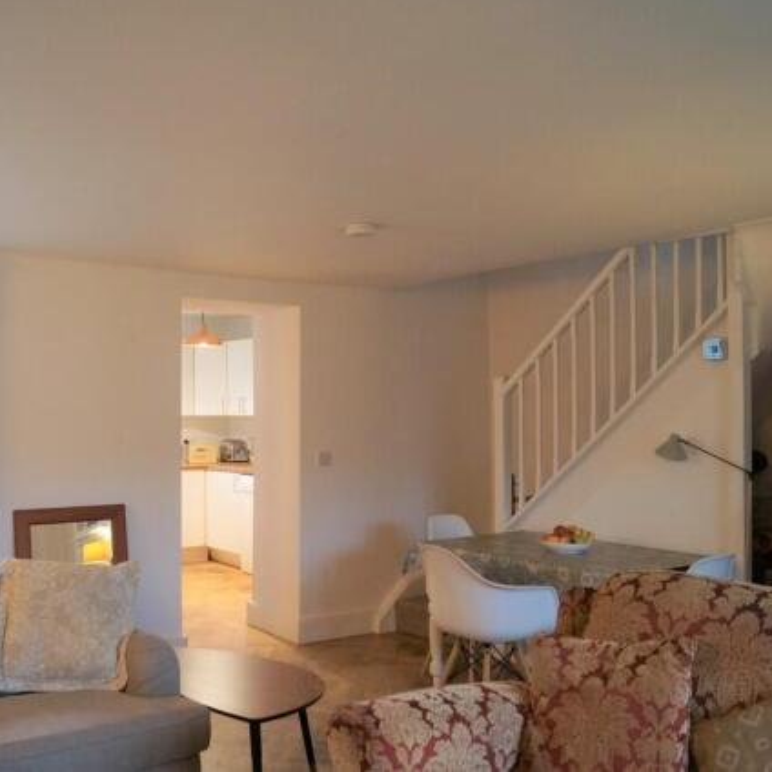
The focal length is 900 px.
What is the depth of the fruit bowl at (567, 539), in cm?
447.4
